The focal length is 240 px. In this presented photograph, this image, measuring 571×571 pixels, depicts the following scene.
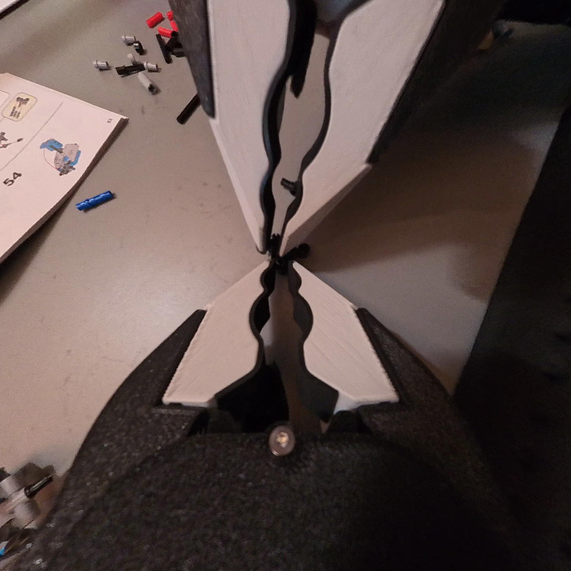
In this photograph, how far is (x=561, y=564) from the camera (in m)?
0.099

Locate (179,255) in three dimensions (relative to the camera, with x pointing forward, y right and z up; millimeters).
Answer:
(161, -71, 20)

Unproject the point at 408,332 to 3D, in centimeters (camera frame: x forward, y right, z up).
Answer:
(14.4, 7.4, -2.8)

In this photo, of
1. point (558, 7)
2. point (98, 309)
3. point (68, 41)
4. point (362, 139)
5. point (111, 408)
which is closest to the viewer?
point (111, 408)

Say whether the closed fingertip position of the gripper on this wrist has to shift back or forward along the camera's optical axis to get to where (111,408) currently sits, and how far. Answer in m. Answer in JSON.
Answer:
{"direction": "back", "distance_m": 0.092}

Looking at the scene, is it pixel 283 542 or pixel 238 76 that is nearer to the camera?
pixel 283 542

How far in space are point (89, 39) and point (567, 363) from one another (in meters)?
0.415

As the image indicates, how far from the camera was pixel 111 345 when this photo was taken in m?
0.147

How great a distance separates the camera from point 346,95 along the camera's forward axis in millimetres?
76

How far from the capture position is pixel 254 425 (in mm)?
134

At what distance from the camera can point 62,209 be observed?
0.563 feet

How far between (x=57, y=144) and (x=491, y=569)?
0.295 meters

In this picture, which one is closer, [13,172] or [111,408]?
[111,408]

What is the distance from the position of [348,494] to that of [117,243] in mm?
186

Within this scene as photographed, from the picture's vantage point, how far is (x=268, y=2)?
6.6 cm

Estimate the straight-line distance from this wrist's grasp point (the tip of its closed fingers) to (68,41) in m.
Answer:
0.286

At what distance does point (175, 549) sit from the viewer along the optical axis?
38mm

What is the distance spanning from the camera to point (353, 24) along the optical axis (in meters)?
0.066

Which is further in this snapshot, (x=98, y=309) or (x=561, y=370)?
(x=98, y=309)

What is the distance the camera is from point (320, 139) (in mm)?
91

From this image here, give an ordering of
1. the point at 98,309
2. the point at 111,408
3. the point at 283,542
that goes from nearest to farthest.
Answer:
the point at 283,542 < the point at 111,408 < the point at 98,309

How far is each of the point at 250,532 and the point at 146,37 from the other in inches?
13.11

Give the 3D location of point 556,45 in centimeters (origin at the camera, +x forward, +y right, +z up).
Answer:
(19.3, 21.8, 19.3)

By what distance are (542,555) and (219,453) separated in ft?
0.501

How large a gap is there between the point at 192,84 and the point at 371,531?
0.901ft

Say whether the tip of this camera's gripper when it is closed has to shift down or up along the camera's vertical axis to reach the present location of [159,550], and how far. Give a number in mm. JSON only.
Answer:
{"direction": "down", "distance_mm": 57}

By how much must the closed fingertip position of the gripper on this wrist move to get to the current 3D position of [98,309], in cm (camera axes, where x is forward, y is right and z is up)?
(0.0, -11.9, -3.0)
